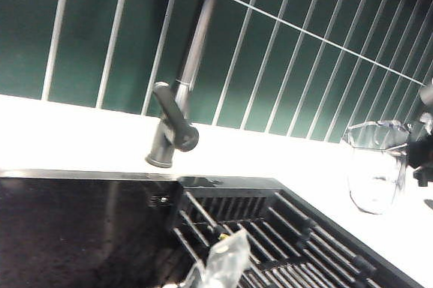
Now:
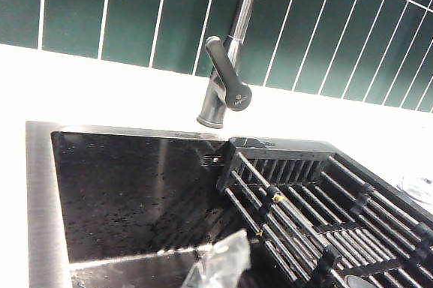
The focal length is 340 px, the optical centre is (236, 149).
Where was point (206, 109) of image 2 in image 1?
[155, 148]
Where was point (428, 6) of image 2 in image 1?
[360, 53]
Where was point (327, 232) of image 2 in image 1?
[273, 269]
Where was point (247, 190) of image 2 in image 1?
[194, 230]
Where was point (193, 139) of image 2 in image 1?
[141, 180]
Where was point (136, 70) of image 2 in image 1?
[83, 111]
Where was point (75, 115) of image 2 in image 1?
[14, 158]
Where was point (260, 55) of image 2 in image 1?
[210, 97]
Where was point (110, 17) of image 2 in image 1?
[57, 60]
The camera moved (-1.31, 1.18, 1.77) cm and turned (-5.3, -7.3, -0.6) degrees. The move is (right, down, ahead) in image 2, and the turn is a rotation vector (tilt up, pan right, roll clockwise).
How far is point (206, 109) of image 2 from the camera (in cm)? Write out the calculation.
Same point in image 1: (155, 148)
Lens distortion: small
Corrected for the turn = (155, 148) rotated by (5.3, 7.3, 0.6) degrees = (200, 116)
Shift in y = 116 − 109 = 7 px, too small to triangulate
Estimated depth ≈ 54.2 cm
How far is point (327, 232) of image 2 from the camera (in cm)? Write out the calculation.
Same point in image 1: (273, 269)
Lens distortion: small
Corrected for the turn = (273, 269) rotated by (5.3, 7.3, 0.6) degrees = (315, 237)
Shift in x = 315 − 327 = -12 px
Pixels from centre = 315 − 236 = 79 px
Depth = (focal length × move right − pixels from centre × move ahead) ÷ shift = (340 × (-1.31) − 79 × 1.77) ÷ (-12) = (-445.4 − 139.83) ÷ (-12) = -585.23 ÷ (-12) = 48.8 cm
